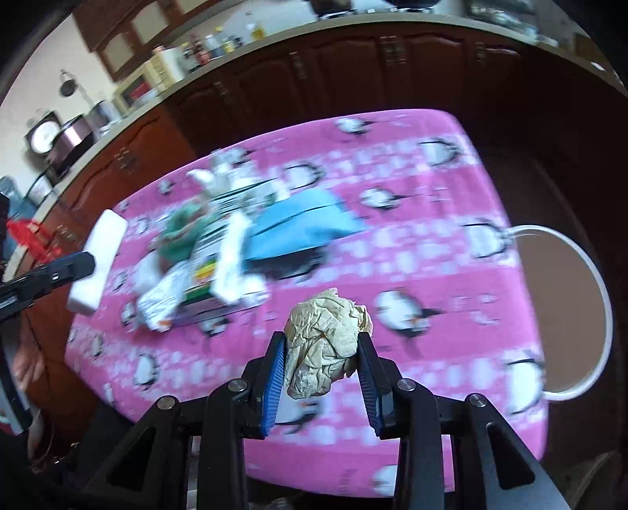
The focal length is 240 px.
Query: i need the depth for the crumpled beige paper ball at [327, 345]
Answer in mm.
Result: 96 millimeters
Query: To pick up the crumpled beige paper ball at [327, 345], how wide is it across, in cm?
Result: 3.2 centimeters
